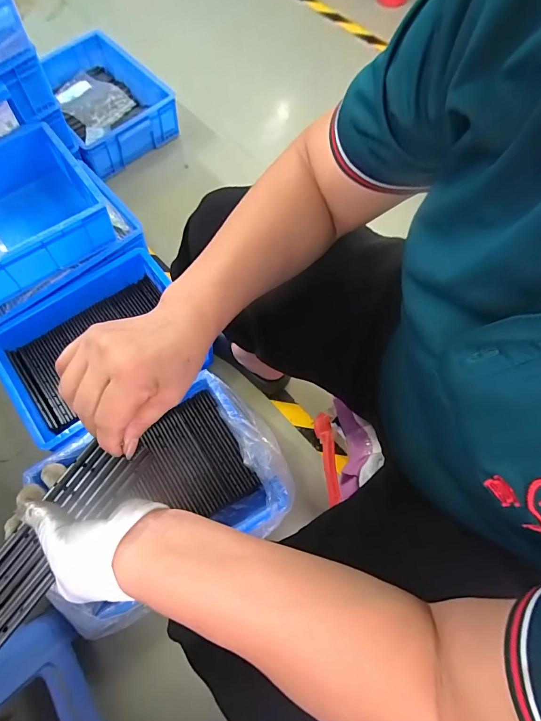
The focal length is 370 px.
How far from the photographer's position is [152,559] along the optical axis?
0.691 ft

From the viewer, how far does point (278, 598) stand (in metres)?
0.208

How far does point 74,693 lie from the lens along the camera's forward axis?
470 mm

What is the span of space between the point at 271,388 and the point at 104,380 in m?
0.583

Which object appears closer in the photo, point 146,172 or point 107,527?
point 107,527

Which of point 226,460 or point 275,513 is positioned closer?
point 275,513

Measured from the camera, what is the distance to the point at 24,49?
0.821m

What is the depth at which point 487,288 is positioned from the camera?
0.732ft

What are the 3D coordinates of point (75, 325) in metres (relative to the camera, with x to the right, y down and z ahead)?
(-0.475, -0.076, 0.846)

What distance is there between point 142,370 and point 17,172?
96.3 centimetres

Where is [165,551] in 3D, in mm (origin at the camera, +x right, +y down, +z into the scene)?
(-69, 124, 216)

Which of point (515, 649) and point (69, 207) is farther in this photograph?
point (69, 207)

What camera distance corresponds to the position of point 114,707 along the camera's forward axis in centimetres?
55.0

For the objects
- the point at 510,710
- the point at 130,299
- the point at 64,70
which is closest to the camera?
the point at 510,710

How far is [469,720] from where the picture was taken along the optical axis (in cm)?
18.2

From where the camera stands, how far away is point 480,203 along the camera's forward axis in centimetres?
22.8

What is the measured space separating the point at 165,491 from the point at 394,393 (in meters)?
0.464

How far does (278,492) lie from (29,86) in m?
1.062

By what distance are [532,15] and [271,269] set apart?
20.0 cm

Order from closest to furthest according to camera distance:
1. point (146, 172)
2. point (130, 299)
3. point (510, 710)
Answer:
point (510, 710) → point (130, 299) → point (146, 172)

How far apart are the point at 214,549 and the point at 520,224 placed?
0.242m

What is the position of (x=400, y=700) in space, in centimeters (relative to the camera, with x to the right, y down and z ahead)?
(6.9, 18.6, 18.8)

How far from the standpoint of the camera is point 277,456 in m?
0.661
